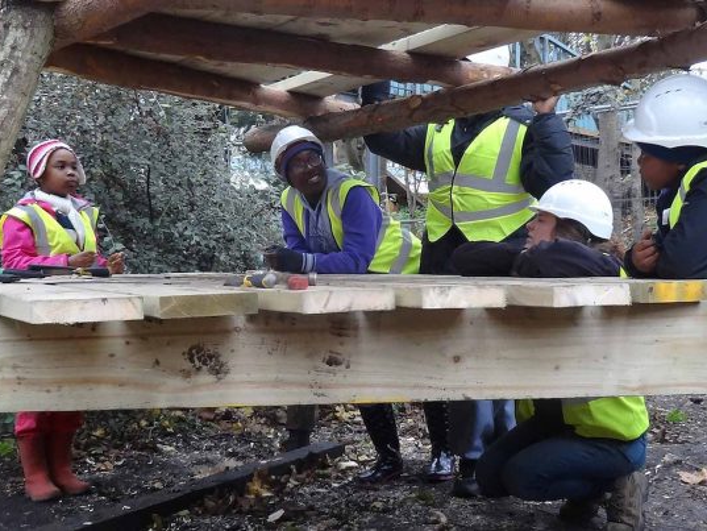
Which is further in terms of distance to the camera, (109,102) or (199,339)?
(109,102)

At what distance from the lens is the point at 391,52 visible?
4.53 metres

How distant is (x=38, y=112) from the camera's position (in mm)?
5887

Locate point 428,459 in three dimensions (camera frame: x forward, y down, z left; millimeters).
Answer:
(5266, 1134, -440)

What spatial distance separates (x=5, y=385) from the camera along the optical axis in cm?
225

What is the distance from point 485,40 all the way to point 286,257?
1445 mm

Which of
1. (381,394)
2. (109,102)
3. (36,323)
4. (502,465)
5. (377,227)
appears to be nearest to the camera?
(36,323)

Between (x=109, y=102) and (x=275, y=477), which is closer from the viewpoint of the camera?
(x=275, y=477)

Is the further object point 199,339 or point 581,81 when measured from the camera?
point 581,81

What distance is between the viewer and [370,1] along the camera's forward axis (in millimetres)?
3001

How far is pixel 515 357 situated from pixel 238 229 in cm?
428

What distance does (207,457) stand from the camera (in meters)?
5.38

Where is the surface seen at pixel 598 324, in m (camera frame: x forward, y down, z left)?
(2.51, 0.17, -0.68)

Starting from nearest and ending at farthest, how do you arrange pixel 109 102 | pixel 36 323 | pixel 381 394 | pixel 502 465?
1. pixel 36 323
2. pixel 381 394
3. pixel 502 465
4. pixel 109 102

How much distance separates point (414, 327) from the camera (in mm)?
2435

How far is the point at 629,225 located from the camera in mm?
8776

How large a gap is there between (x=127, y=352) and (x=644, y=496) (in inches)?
86.7

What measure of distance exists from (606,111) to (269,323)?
612 cm

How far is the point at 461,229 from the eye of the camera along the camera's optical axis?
4548 mm

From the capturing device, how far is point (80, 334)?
7.35 ft

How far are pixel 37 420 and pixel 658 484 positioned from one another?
312 cm

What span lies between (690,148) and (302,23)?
1.75m

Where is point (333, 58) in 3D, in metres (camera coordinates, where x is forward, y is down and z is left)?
(4.30, -0.99, 0.09)
